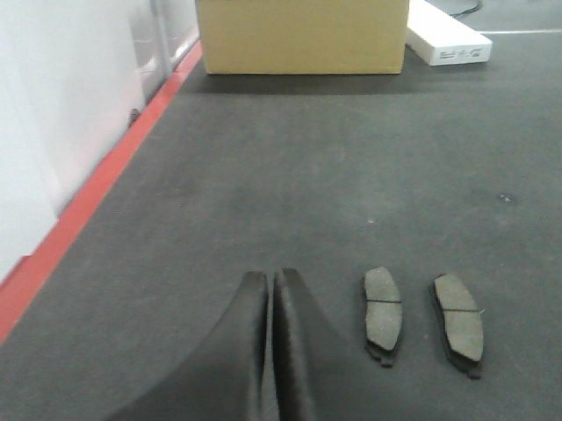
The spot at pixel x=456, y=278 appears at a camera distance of 43.7 centimeters.
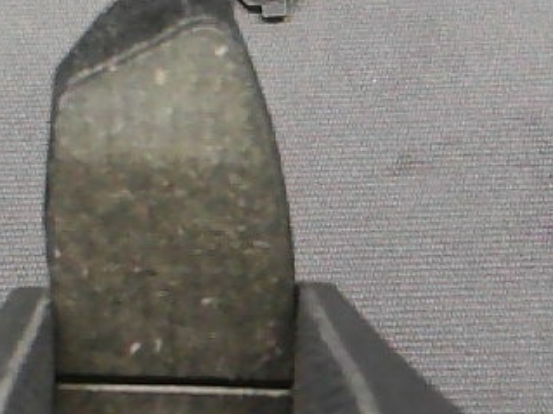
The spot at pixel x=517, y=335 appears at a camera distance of 31.8 centimeters.
